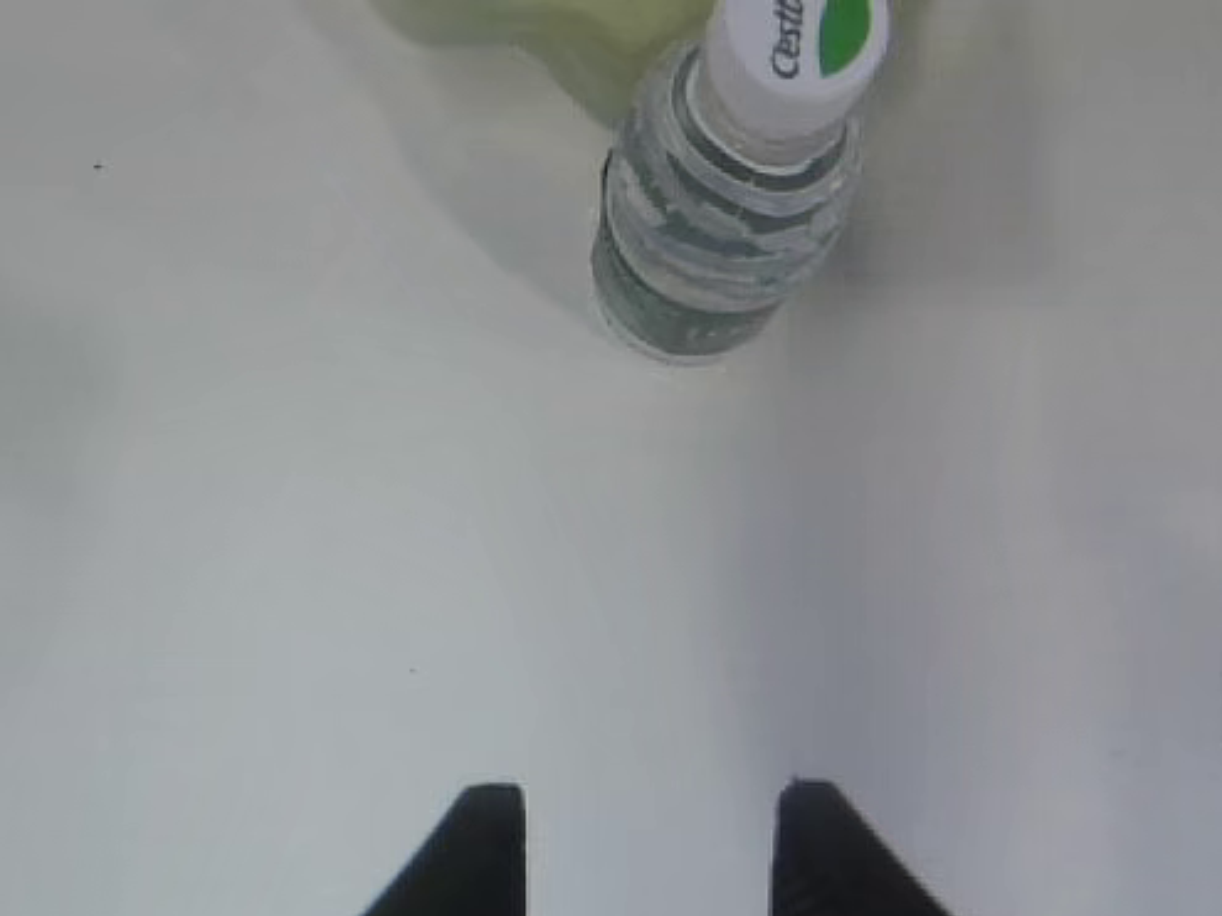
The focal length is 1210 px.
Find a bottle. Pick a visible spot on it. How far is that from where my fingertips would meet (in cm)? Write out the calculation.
Where the fingertips would meet: pixel (655, 911), depth: about 12.0 cm
Bottle: pixel (731, 171), depth: about 25.7 cm
Forward = object depth - fingertip depth = 25.7 - 12.0 = 13.7 cm
Right of the fingertips: about 1.9 cm
Down from the fingertips: about -11.6 cm
Total distance = sqrt(forward^2 + right^2 + down^2) = sqrt(13.7^2 + 1.9^2 + (-11.6)^2) = 18.1 cm
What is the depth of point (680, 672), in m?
0.392
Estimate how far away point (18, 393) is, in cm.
38.1
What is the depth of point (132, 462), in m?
0.383
